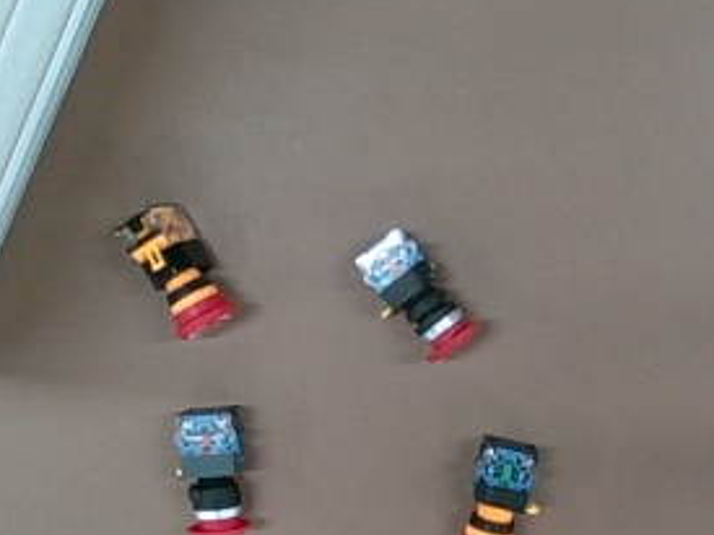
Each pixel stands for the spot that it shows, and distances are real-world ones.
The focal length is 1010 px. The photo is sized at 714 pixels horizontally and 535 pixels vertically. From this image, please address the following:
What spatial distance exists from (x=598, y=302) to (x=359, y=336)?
0.147 m

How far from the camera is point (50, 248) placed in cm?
63.4

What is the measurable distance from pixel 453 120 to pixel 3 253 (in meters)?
0.283

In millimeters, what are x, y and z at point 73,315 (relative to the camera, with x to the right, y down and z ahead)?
(-172, 31, 636)

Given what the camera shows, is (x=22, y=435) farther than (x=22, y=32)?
Yes

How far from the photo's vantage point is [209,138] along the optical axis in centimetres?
62.0

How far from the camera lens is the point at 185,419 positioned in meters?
0.609

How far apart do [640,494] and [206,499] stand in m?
0.269

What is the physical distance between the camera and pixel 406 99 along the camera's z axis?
60.8 cm

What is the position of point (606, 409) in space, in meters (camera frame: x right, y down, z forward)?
(0.155, 0.088, 0.609)

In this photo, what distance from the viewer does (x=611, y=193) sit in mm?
600

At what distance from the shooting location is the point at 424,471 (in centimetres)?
62.2

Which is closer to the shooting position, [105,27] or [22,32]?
[22,32]

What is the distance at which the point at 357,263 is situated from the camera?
61.8 centimetres

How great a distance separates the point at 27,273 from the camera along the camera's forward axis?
637 millimetres

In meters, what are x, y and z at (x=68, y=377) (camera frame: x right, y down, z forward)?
(-0.177, 0.070, 0.639)

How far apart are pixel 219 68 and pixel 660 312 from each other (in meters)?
0.301

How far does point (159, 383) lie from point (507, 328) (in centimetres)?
21.7

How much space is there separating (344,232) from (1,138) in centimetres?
19.7

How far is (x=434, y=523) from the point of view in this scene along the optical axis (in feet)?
2.046
